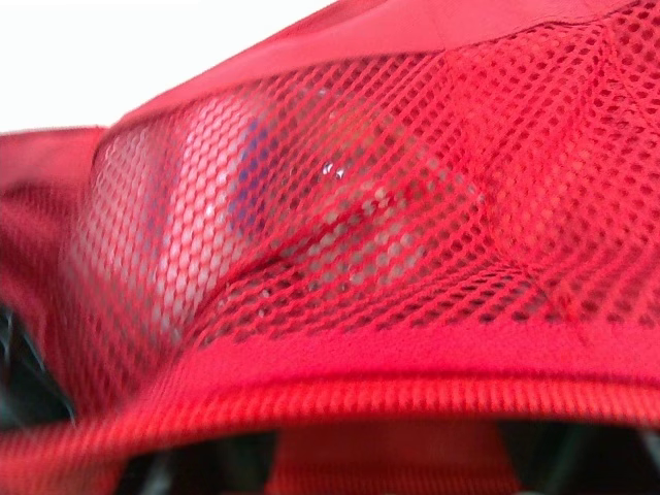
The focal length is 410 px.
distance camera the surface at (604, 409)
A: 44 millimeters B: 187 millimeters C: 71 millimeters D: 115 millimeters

C

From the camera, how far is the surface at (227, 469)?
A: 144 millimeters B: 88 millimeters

B

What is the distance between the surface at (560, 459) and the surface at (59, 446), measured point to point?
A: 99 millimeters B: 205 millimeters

A

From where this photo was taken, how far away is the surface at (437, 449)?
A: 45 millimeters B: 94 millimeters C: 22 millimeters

B

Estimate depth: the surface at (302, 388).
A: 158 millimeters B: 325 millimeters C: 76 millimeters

C

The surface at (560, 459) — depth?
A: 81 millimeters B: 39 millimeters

A

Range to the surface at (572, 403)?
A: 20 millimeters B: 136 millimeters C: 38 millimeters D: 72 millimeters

D

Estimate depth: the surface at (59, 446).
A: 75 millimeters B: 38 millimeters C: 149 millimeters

A

